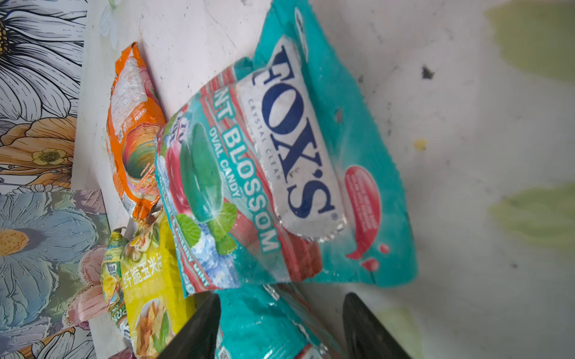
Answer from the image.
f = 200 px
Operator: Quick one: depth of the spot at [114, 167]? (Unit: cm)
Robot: About 21.9 centimetres.
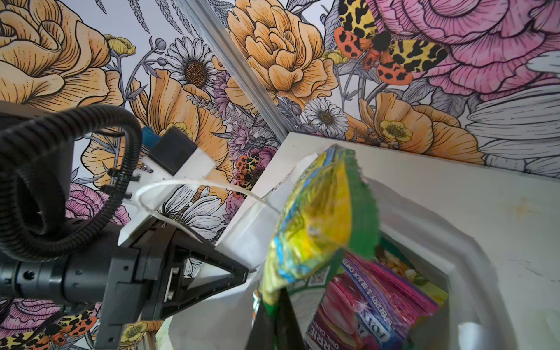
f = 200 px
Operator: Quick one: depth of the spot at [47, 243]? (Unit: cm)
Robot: About 13.0 centimetres.
